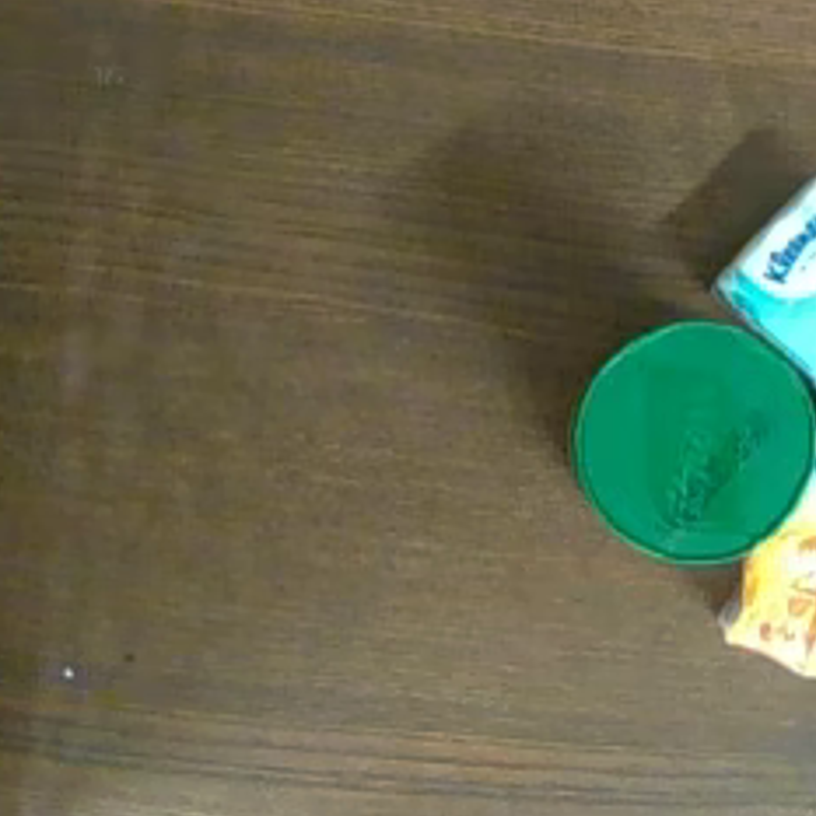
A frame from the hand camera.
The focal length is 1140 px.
Please work out how wide the green lid is. Answer in centimeters.
6
Looking at this photo, what's the depth of the green lid? Answer in centimeters.
31
